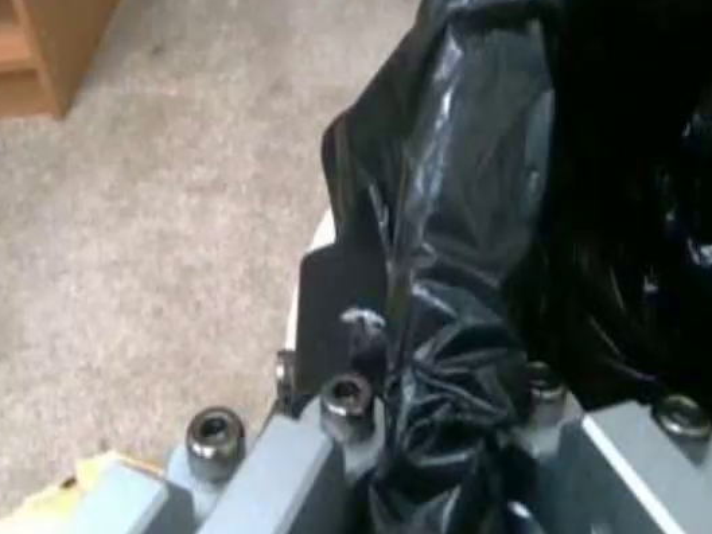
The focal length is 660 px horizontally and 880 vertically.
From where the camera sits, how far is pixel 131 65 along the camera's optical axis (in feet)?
2.629

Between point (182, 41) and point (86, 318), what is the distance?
37.3 cm

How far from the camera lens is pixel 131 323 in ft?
1.783

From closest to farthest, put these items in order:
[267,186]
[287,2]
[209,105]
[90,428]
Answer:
[90,428] → [267,186] → [209,105] → [287,2]

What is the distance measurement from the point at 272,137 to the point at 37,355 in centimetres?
28.1

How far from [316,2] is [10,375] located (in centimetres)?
51.9

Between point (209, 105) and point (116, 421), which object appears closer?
point (116, 421)

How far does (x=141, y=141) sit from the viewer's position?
2.300 feet

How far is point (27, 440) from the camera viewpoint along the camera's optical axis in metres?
0.482

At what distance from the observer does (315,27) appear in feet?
2.652

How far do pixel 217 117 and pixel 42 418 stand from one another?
32.1 centimetres

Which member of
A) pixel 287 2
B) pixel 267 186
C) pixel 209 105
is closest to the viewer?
pixel 267 186

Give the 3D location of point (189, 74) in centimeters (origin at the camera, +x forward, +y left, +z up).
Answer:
(77.6, 20.5, 17.6)

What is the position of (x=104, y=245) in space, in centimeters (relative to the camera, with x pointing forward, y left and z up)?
(60.4, 24.1, 1.5)

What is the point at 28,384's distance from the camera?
1.686 feet

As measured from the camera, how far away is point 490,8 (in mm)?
102

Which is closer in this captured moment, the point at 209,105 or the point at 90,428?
the point at 90,428

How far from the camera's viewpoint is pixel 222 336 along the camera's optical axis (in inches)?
20.64

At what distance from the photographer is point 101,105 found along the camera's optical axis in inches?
29.67

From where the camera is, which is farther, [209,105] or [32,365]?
[209,105]

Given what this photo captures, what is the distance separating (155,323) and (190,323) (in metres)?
0.031

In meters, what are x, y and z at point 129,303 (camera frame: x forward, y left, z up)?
(0.558, 0.199, -0.025)

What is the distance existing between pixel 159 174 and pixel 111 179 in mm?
54
